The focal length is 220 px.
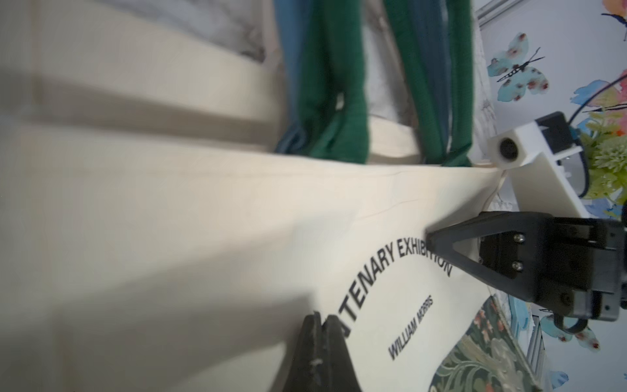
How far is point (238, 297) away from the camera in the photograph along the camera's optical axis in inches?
3.05

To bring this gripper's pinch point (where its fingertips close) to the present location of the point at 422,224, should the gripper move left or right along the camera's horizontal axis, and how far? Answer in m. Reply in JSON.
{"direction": "right", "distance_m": 0.082}

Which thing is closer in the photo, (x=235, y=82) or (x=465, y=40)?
(x=235, y=82)

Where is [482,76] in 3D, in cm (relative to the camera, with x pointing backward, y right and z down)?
(-49.9, 37.8, -26.4)

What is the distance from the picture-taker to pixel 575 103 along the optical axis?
1.577 feet

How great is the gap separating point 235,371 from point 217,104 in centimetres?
9.0

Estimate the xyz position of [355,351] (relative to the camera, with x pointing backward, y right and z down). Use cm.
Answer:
(-11.5, 2.0, 7.4)

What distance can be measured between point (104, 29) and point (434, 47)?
189 millimetres

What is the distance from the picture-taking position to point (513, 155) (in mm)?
183

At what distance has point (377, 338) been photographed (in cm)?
12.7

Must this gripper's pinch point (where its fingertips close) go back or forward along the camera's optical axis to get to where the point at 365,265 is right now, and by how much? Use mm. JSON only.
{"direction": "forward", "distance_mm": 31}

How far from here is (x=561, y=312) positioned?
0.145 meters

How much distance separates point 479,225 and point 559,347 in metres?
0.667

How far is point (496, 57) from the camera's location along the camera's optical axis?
0.567 m

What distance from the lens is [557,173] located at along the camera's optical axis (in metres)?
0.166

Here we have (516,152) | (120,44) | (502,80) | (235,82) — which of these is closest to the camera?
(120,44)

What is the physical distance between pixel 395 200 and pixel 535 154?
12.6cm

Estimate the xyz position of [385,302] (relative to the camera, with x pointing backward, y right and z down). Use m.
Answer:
(-0.136, 0.043, 0.060)

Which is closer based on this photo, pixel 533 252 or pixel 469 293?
pixel 533 252

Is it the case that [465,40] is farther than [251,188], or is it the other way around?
[465,40]

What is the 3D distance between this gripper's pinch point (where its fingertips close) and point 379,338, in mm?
55

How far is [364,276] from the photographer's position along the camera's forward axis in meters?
0.125

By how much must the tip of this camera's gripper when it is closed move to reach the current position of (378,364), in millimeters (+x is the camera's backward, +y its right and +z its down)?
(-30, 36, 38)

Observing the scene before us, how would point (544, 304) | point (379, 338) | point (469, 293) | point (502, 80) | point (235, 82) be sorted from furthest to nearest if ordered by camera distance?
point (502, 80)
point (469, 293)
point (544, 304)
point (379, 338)
point (235, 82)

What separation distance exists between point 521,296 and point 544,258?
0.103ft

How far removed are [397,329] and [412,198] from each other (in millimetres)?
81

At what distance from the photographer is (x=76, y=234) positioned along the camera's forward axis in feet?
0.163
